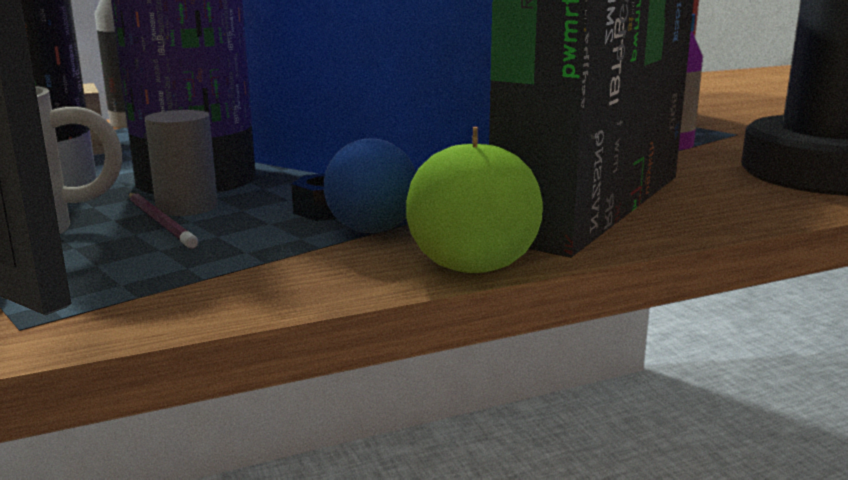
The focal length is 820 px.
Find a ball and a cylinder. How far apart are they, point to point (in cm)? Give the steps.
Ball: at (369, 185), depth ≈ 46.5 cm
Cylinder: at (181, 162), depth ≈ 52.0 cm
Difference across the image ≈ 12.5 cm
Depth difference = 52.0 - 46.5 = 5.5 cm
Straight-line distance = √(difference across the image² + depth difference²) = √(12.5² + 5.5²) = 13.7 cm
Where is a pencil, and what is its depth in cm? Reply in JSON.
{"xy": [165, 221], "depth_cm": 50.1}
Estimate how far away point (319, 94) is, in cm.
60.5
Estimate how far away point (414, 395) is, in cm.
141.9
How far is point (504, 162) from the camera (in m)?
0.414
